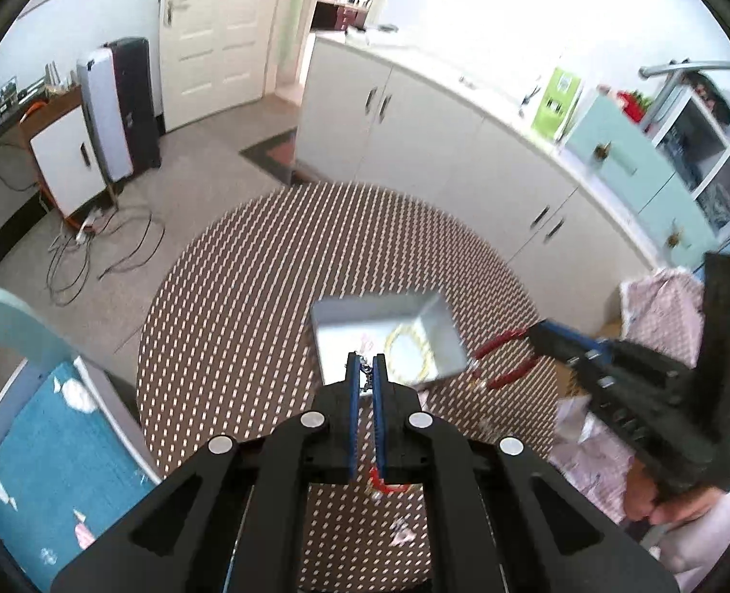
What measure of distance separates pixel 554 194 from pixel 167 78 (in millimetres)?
2069

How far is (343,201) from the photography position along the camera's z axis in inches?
17.53

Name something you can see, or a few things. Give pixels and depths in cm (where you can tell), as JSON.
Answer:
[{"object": "blue cushion", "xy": [43, 440]}, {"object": "thin silver chain bracelet", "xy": [365, 371]}, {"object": "open silver tin", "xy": [441, 325], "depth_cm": 30.5}, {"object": "polka-dot table", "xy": [250, 315], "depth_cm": 31.7}]

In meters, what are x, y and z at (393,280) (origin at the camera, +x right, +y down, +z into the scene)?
(0.038, -0.021, 0.396)

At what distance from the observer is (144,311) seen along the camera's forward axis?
34.76 inches

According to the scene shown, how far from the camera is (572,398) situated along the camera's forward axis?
0.783m

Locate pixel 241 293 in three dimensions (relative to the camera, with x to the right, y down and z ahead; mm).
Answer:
(-146, -3, 327)

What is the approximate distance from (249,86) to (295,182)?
3.592 feet

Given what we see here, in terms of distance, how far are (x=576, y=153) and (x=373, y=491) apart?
3.511 feet

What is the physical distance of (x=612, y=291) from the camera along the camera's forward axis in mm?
817

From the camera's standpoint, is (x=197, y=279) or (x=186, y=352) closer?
(x=186, y=352)

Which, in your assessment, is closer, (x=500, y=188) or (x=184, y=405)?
(x=184, y=405)

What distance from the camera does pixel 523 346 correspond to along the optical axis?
40.0 centimetres

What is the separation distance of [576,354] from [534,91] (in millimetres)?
1146

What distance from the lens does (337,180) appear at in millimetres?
1337

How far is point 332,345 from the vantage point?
12.78 inches

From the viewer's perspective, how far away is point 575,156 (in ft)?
2.365

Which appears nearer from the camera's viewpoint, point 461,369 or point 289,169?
point 461,369
